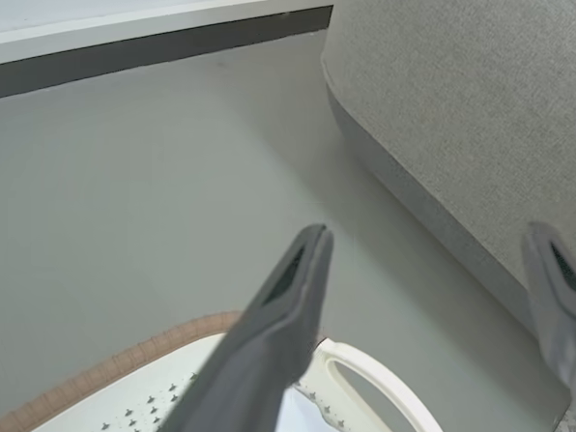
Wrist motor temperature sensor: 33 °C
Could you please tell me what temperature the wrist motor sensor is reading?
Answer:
33 °C
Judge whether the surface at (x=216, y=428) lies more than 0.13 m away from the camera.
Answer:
no
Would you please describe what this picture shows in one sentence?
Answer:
Two grey gripper fingers reach over a plain grey floor, with a white, patterned object with a brown edge below, a grey fabric-covered piece of furniture at the right, and a dark strip along the base of a white wall.
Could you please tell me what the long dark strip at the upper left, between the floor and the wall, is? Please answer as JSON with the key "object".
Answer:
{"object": "baseboard"}
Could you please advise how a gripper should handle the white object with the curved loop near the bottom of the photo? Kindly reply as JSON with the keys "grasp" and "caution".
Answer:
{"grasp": "Close the fingers gently around the curved white loop", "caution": "Lift slowly and check that the rest of the object is free to move"}
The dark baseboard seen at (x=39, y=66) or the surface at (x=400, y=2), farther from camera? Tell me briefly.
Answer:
Probably the dark baseboard seen at (x=39, y=66).
